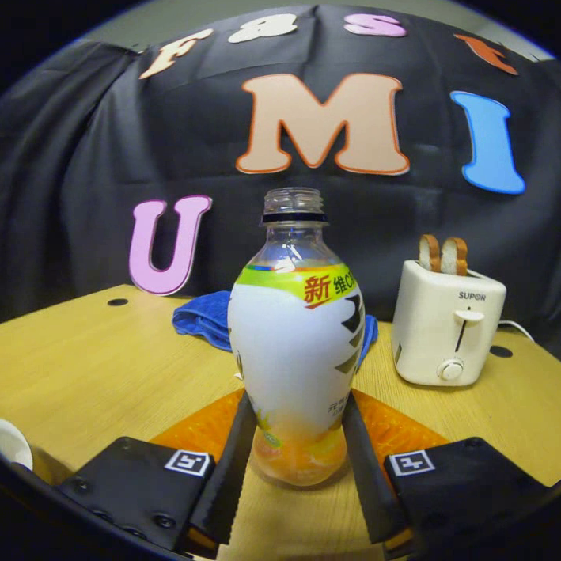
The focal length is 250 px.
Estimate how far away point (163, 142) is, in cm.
53.3
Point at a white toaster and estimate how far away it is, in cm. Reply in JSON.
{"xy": [448, 310], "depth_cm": 27.7}
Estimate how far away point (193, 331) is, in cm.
42.5
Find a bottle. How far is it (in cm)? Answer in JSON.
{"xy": [297, 308], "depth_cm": 8.7}
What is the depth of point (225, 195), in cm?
56.0
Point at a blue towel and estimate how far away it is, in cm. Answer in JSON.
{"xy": [202, 314], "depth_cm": 44.6}
